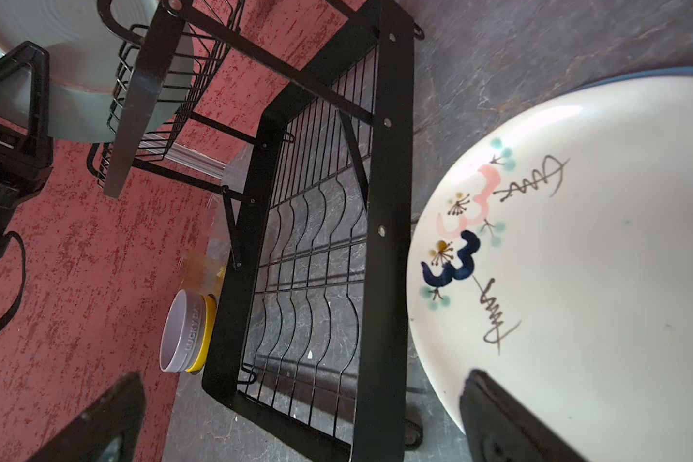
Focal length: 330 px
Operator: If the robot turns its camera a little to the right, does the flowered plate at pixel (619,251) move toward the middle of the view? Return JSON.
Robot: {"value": "yes"}
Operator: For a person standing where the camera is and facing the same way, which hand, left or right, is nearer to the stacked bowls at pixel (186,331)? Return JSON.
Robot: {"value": "left"}
